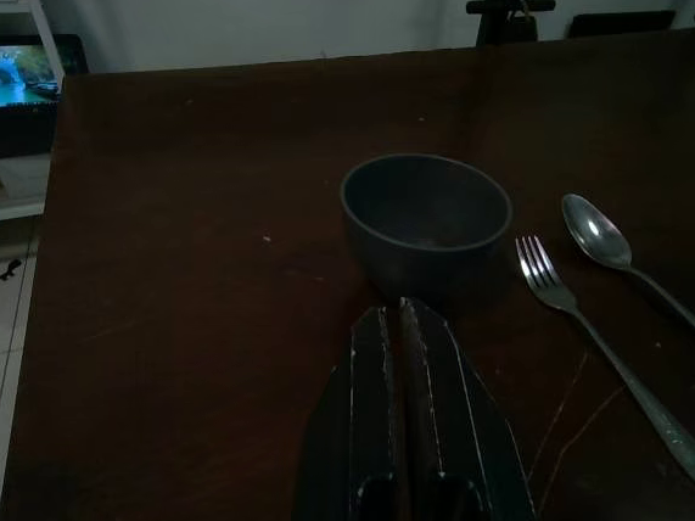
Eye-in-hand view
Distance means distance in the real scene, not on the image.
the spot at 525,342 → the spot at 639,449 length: 8 centimetres.
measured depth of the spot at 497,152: 49 centimetres.
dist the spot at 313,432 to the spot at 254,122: 46 centimetres.
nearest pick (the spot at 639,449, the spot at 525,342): The spot at 639,449.
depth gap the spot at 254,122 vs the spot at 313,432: 42 centimetres.
